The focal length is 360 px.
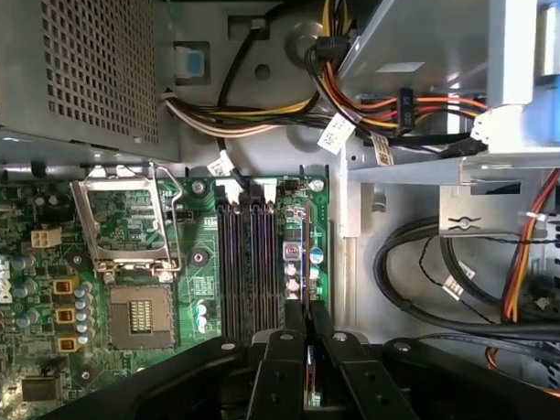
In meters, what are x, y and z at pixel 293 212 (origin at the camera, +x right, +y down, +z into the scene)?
(0.008, 0.002, 0.223)

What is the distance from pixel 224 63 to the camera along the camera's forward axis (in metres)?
0.225

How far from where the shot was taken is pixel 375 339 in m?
0.247

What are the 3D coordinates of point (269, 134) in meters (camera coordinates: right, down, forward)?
(-0.007, -0.047, 0.229)

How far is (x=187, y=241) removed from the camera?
0.223 m

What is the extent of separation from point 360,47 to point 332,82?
0.038 meters

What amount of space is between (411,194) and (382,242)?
37 millimetres

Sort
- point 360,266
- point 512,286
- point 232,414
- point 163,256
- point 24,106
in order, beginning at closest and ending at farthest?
1. point 24,106
2. point 232,414
3. point 512,286
4. point 163,256
5. point 360,266

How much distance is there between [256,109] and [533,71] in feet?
0.549

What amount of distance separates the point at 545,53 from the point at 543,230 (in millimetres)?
140

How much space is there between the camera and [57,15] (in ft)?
0.327

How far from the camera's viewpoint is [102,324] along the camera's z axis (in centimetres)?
22.7

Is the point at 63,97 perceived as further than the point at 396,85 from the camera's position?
No

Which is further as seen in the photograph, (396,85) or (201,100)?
(201,100)

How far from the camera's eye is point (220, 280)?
0.221m

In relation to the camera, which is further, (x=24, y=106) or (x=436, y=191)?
(x=436, y=191)

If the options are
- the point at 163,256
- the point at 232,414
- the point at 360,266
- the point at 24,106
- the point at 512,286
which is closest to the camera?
the point at 24,106

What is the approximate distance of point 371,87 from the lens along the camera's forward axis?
0.193 meters

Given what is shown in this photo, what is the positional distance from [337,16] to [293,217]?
0.112 metres

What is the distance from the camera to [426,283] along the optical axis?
9.61 inches

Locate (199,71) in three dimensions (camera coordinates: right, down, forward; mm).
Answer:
(-50, -86, 224)

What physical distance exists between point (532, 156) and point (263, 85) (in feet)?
0.570

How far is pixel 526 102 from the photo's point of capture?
7.3 cm
